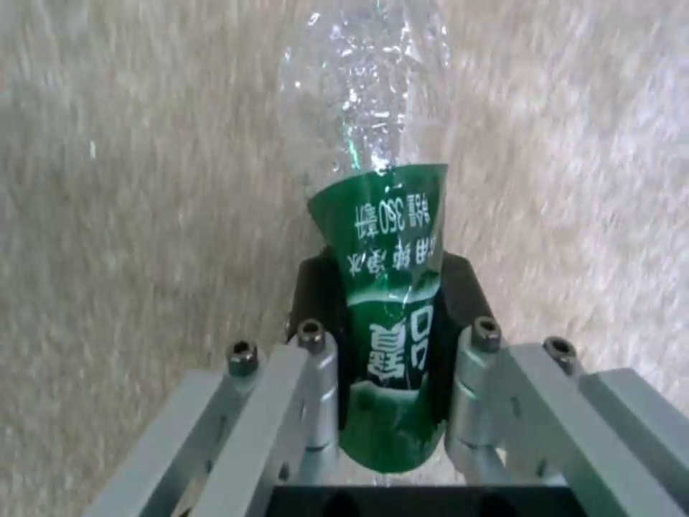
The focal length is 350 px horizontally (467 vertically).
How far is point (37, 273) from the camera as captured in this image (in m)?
0.12

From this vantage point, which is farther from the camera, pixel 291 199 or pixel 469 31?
pixel 469 31

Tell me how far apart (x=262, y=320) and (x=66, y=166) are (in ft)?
0.26

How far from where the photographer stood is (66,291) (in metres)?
0.12

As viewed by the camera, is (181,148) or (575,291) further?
(575,291)

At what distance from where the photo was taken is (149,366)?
130 millimetres

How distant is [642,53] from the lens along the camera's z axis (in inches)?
8.68

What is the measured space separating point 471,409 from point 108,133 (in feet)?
0.45

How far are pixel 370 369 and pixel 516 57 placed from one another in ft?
0.53

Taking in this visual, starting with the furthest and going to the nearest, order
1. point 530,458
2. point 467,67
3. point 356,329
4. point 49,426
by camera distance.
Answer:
point 467,67 > point 49,426 > point 356,329 > point 530,458

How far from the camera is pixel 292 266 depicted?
147 mm

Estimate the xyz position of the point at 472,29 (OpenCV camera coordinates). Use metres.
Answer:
(0.065, -0.088, 0.177)

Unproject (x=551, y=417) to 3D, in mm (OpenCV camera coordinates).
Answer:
(39, 22, 65)

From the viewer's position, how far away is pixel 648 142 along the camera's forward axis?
223 millimetres

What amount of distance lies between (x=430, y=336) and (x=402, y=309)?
0.01 m

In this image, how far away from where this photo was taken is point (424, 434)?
0.348ft

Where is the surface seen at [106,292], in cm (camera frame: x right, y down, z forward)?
(-8.6, 0.9, 12.5)

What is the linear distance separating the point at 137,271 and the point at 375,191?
92 mm

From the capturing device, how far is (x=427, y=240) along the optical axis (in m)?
0.10

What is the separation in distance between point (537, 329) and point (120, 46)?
0.713 feet

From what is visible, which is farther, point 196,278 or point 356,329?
point 196,278

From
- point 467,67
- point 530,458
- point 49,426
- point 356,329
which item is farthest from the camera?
point 467,67

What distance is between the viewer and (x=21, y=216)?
11.6cm
